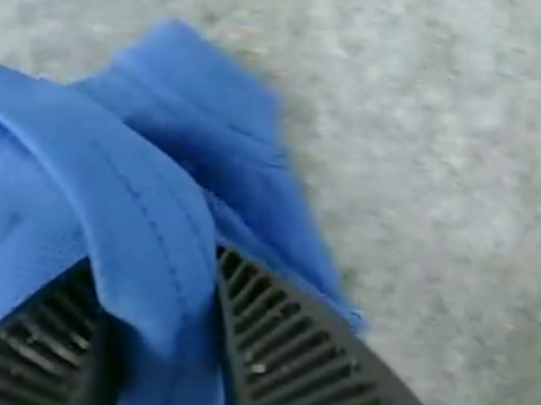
Question: I'd like to know the distance between pixel [326, 330] and pixel [376, 390]. Report lengths in meters. Digits only.
Answer: 0.012

Question: How much depth separates pixel [376, 390] from pixel [447, 123] (meters)? Digits only.
Answer: 0.175

Question: Camera distance of pixel [478, 368] (meters)? Digits only.
Answer: 0.260

